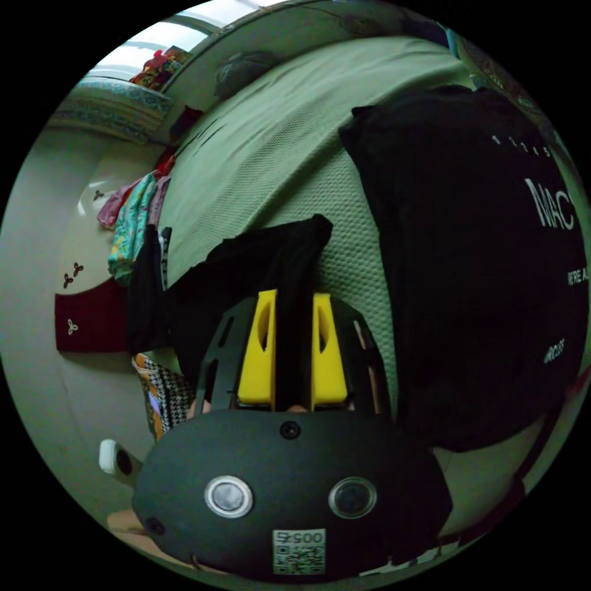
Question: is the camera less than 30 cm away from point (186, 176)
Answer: No

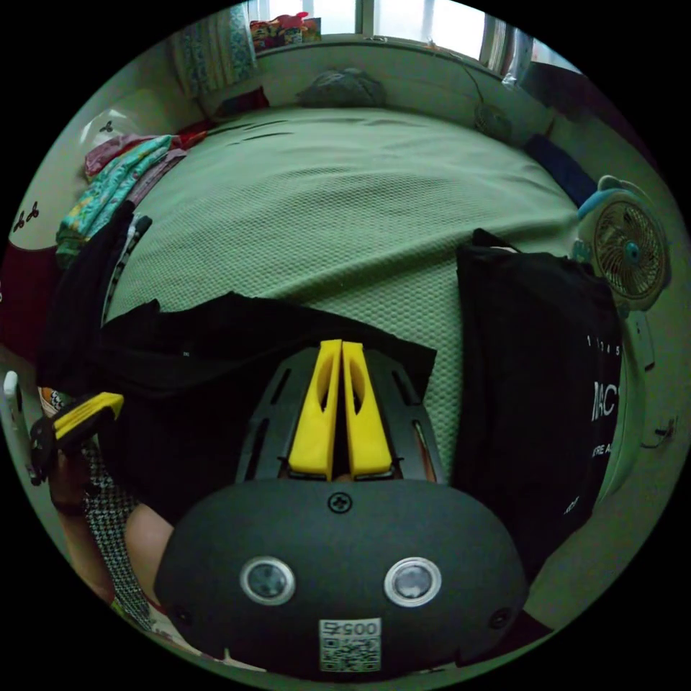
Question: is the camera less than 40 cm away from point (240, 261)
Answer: Yes

